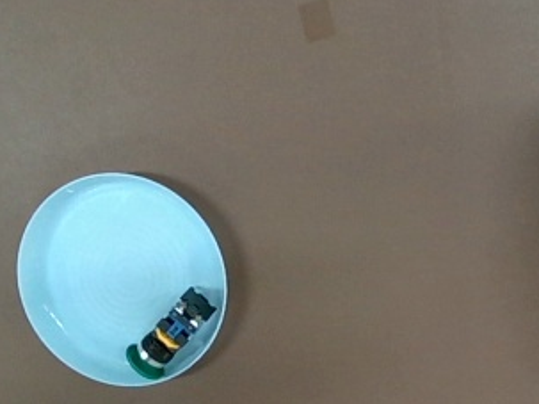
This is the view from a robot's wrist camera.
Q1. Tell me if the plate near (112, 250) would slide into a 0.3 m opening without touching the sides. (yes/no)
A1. Yes

